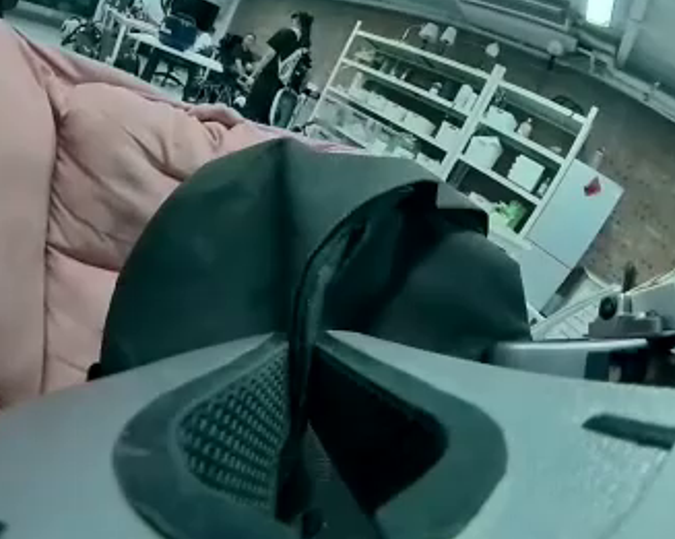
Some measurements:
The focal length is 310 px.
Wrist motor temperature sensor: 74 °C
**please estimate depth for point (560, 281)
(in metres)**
2.86 meters

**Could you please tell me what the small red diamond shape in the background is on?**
The red diamond shape is on a pale cabinet-like panel next to the shelves.

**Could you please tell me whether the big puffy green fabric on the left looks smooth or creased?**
It looks creased, but the puffy fabric on the left is pink rather than green.

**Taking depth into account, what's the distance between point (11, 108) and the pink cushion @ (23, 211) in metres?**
0.11 meters

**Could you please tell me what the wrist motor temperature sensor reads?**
It reads 74 °C.

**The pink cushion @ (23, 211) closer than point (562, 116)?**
Yes

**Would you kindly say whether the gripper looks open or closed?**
The gripper looks closed or nearly closed, with its dark fingers close together.

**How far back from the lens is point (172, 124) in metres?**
0.31 meters

